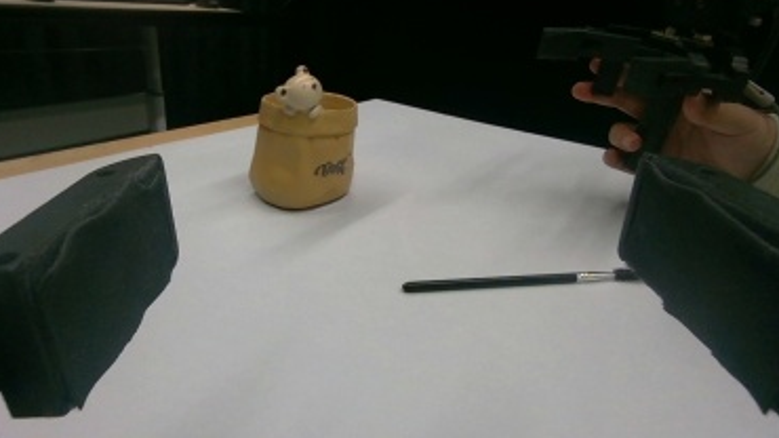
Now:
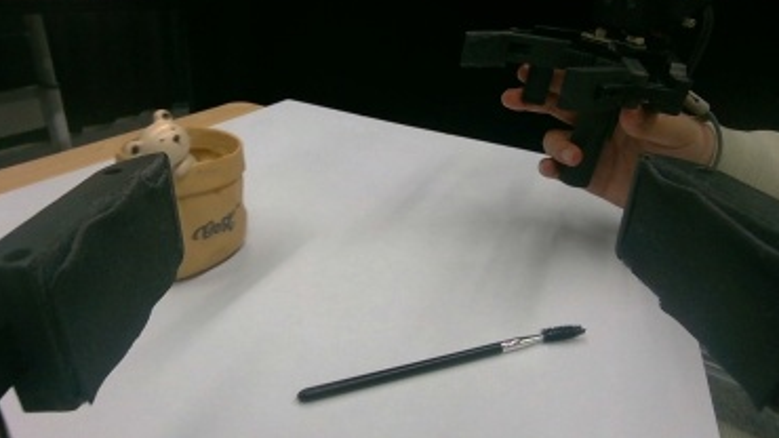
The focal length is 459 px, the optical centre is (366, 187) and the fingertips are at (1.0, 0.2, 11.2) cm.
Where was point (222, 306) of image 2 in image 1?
[333, 230]
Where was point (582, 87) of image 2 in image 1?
[645, 75]
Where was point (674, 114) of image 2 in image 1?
[734, 103]
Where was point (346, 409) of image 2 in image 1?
[442, 301]
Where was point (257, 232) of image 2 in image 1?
[358, 186]
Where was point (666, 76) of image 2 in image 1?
[728, 69]
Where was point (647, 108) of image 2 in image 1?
[710, 97]
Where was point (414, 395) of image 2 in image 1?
[499, 299]
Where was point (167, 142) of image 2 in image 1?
[307, 88]
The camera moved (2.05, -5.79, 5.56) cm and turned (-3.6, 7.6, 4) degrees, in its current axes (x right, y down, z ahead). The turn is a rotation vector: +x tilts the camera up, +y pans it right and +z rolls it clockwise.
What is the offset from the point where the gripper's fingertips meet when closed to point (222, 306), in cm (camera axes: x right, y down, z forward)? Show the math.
In image 1: (333, 230)
Lens distortion: small
Without the rotation = (333, 230) rotated by (3.6, -7.6, -4) degrees = (273, 206)
Parallax in y = 206 − 306 = -100 px
Pixels from centre = 206 − 187 = 19 px
Depth = (focal length × move down − pixels from centre × move ahead) / parallax = (459 × (-5.79) − 19 × 5.56) / (-100) = (-2657.61 − 105.64) / (-100) = -2763.25 / (-100) = 27.6 cm
Right of the camera = (x − centre x) × depth / focal length = (222 − 366) × 27.6 / 459 = -8.7 cm
Down from the camera = (y − centre y) × depth / focal length = (306 − 187) × 27.6 / 459 = 7.2 cm
From the fingertips = (right, down, depth) − fingertips = (-8.7, 7.2, 27.6) − (1.0, 0.2, 11.2) = (-9.7, 7.0, 16.4) cm
Would closing now pinch that exact spot? no
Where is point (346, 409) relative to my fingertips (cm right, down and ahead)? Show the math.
In image 1: (442, 301)
Lens distortion: small
Without the rotation = (442, 301) rotated by (3.6, -7.6, -4) degrees = (386, 266)
Parallax in y = 266 − 409 = -143 px
Pixels from centre = 266 − 187 = 79 px
Depth = (focal length × move down − pixels from centre × move ahead) / parallax = (459 × (-5.79) − 79 × 5.56) / (-143) = (-2657.61 − 439.24) / (-143) = -3096.85 / (-143) = 21.7 cm
Right of the camera = (x − centre x) × depth / focal length = (346 − 366) × 21.7 / 459 = -0.9 cm
Down from the camera = (y − centre y) × depth / focal length = (409 − 187) × 21.7 / 459 = 10.5 cm
From the fingertips = (right, down, depth) − fingertips = (-0.9, 10.5, 21.7) − (1.0, 0.2, 11.2) = (-1.9, 10.3, 10.5) cm
Would closing now pinch that exact spot? no
